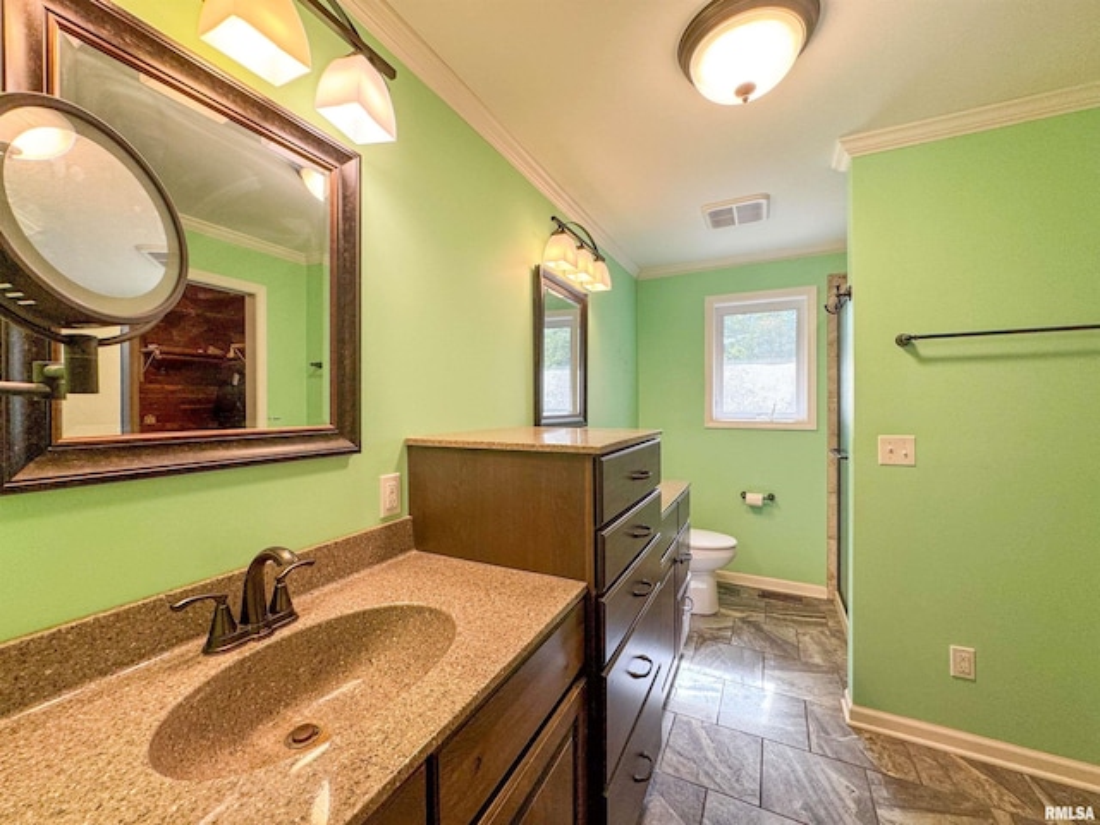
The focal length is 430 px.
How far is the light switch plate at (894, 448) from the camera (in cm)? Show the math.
Edges: (877, 450), (915, 450)
True size ≈ 15.2 cm
Apparent size = 915 - 877 = 38 px
Depth = focal length × true size / apparent size = 430 × 15.2 / 38 = 172.0 cm
